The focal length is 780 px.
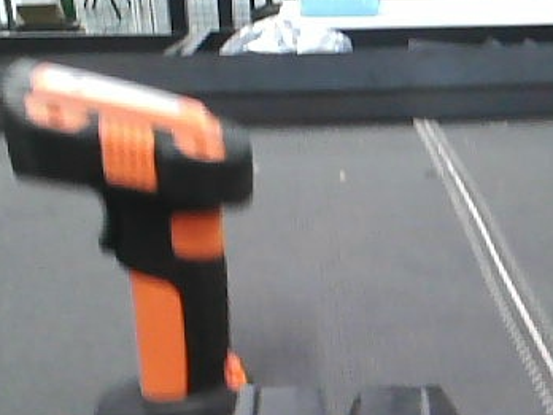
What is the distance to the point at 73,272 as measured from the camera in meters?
0.591

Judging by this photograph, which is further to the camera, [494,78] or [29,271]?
[494,78]

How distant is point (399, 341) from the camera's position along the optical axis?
476 millimetres

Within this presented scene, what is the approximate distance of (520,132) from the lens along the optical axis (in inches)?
34.14

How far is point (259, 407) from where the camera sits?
0.353ft

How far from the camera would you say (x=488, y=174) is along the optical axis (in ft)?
2.500

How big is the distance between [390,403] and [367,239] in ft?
1.708

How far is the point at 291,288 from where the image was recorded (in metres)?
0.552

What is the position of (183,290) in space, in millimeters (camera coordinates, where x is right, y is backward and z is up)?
(-40, -349, -36)

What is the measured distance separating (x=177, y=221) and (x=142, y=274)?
3.1 cm

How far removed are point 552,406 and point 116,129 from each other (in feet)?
0.855

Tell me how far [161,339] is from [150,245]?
0.153ft

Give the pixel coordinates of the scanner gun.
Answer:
(151, 258)

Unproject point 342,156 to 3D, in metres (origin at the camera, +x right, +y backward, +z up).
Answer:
(0.070, -0.829, 0.054)

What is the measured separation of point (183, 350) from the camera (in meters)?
0.359

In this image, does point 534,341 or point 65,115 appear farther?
point 534,341

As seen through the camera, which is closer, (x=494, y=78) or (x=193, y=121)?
(x=193, y=121)

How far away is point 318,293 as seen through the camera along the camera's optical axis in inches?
21.36
